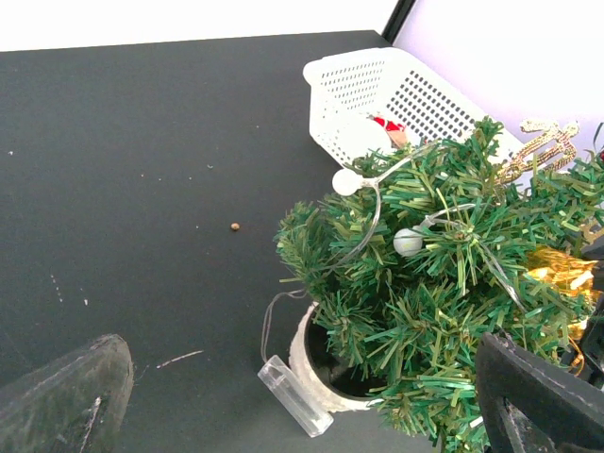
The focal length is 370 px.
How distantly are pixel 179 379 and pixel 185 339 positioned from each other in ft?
0.12

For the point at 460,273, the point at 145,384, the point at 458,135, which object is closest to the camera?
the point at 460,273

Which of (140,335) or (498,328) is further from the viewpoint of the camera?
(140,335)

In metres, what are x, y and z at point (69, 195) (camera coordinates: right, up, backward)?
(-0.255, 0.036, -0.400)

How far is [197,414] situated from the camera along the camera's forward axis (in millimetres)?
318

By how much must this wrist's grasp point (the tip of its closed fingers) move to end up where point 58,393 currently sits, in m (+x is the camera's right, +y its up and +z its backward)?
(-0.046, 0.003, 0.028)

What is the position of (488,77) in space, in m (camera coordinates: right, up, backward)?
(0.423, 0.345, -0.841)

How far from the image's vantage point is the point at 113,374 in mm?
86

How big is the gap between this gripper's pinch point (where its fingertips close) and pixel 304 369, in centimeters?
23.7

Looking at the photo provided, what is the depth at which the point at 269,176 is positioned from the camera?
20.11 inches

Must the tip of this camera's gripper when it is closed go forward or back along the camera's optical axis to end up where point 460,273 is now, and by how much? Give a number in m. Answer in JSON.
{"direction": "forward", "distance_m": 0.059}

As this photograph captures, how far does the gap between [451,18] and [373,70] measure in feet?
1.29

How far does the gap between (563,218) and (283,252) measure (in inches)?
5.83

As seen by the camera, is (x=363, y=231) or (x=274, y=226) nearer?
(x=363, y=231)

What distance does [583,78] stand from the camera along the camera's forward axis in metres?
0.72

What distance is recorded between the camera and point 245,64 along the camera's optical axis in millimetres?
654

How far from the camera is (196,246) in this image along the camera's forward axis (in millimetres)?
413

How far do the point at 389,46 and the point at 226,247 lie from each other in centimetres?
73.9

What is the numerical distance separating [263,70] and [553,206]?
0.60 metres

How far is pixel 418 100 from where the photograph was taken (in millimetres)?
651

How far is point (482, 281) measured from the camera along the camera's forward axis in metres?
0.16

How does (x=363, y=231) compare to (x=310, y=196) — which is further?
(x=310, y=196)

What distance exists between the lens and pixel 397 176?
0.659ft

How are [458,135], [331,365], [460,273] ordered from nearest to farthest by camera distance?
1. [460,273]
2. [331,365]
3. [458,135]

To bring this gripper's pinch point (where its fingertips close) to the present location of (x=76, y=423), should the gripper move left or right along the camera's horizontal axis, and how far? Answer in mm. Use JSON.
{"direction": "left", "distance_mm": 49}

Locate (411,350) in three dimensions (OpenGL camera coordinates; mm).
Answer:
(50, -57, -173)

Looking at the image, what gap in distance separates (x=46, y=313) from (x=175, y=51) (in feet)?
1.53
